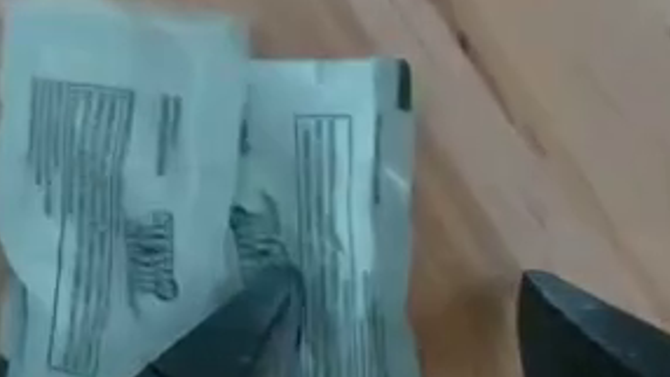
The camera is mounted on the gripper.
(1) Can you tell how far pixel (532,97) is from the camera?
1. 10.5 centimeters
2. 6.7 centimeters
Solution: 1
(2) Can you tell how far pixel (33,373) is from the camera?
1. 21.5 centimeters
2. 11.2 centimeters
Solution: 2
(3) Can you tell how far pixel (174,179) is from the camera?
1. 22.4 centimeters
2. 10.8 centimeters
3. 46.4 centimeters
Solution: 2
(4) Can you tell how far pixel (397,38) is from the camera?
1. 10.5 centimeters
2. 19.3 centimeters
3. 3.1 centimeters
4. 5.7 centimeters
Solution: 1
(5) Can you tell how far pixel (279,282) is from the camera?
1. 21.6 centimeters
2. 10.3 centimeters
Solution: 2
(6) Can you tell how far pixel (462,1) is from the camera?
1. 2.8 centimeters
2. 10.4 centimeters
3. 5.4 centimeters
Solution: 2
